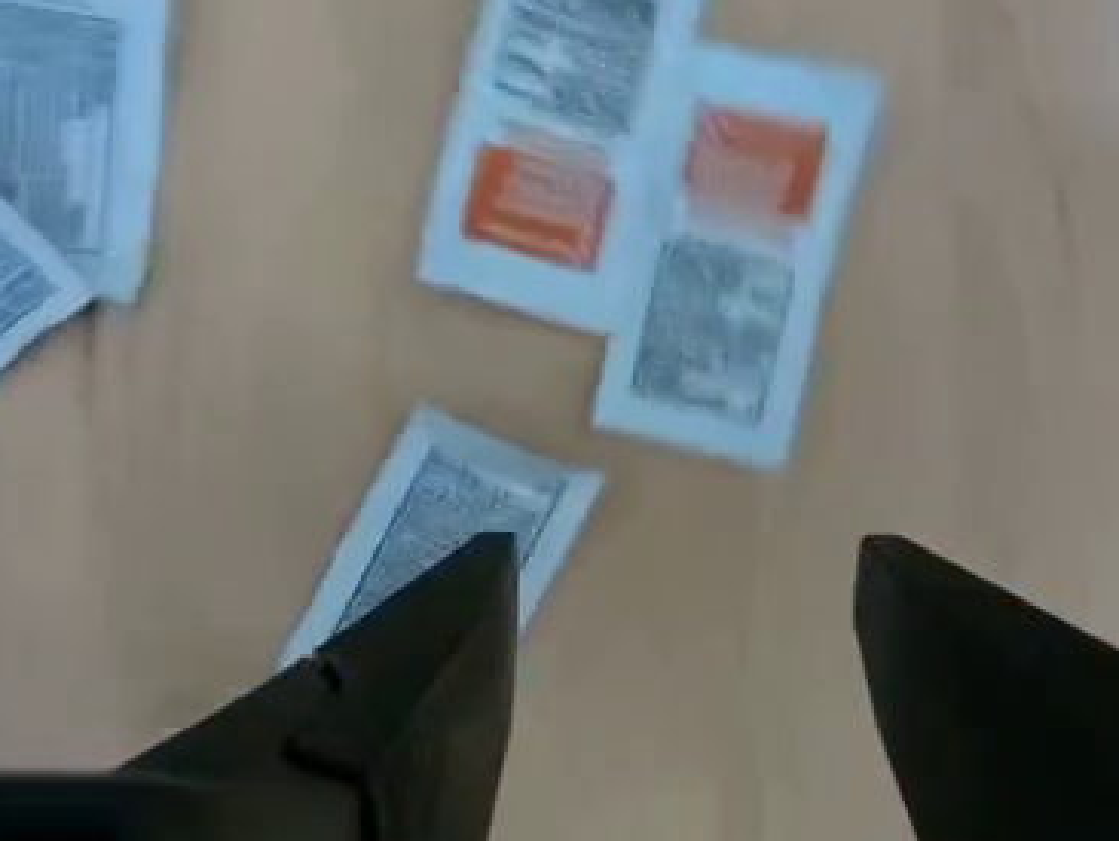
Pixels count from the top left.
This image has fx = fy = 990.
Tell me how long the white printed sachet @ [710, 356] is, end to end.
Physically, the white printed sachet @ [710, 356] is about 59 mm in length.
Jaw opening for the white printed sachet @ [710, 356]?
For the white printed sachet @ [710, 356], the width is 27 mm.
Let me know the depth of the white printed sachet @ [710, 356].
The depth of the white printed sachet @ [710, 356] is 145 mm.
